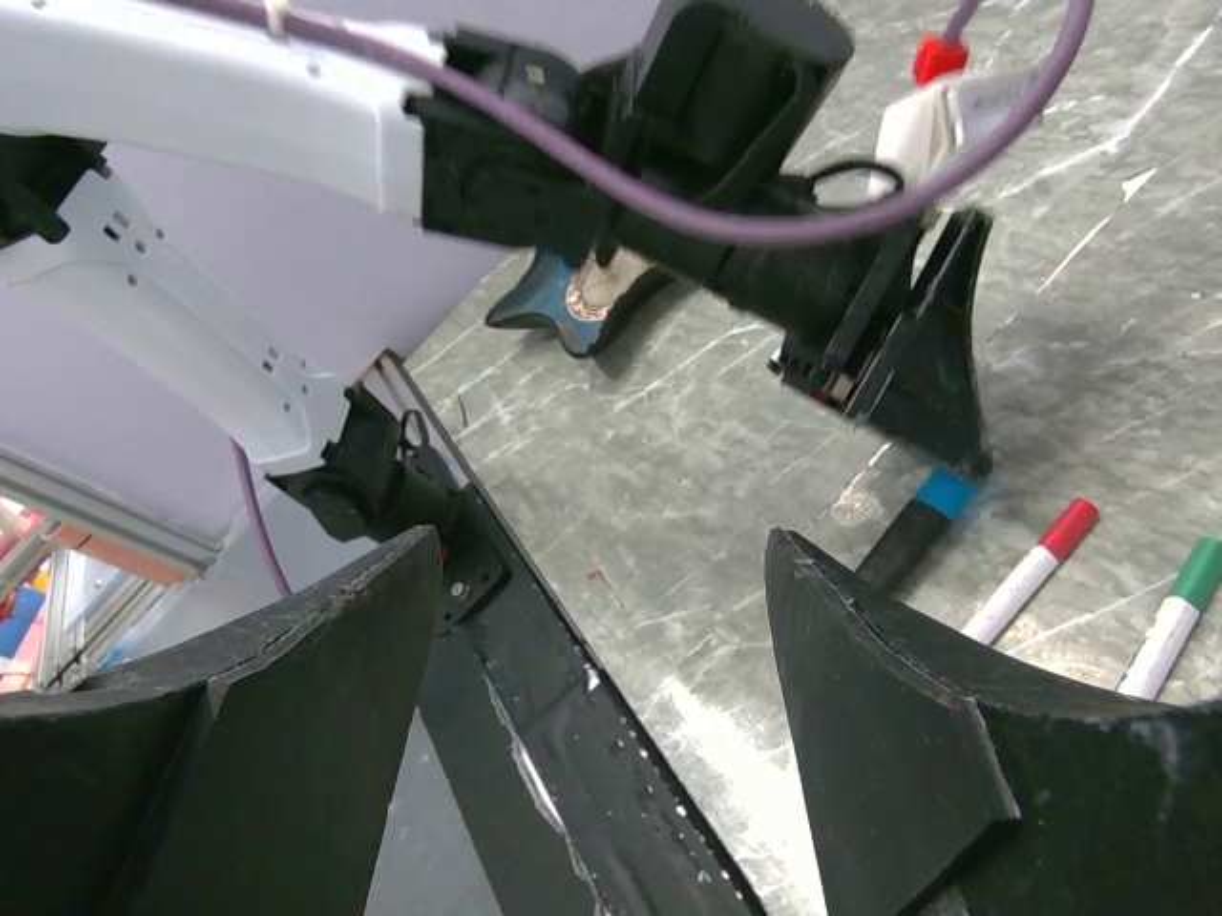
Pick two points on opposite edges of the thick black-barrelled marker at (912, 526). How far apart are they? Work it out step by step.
Actual size: about 2.3 cm
Edge pixels: (897, 514), (934, 545)
Apparent size = sqrt((934 - 897)^2 + (545 - 514)^2) = 48 px
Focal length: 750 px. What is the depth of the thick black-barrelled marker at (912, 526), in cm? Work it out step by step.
Distance from the camera = focal length * actual size / apparent size = 750 * 2.3 / 48 = 35.9 cm
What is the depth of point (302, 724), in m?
0.089
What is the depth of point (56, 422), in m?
0.691
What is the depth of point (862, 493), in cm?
42.0
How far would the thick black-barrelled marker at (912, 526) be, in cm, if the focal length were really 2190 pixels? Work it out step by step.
Distance from the camera = focal length * actual size / apparent size = 2190 * 2.3 / 48 = 104.9 cm
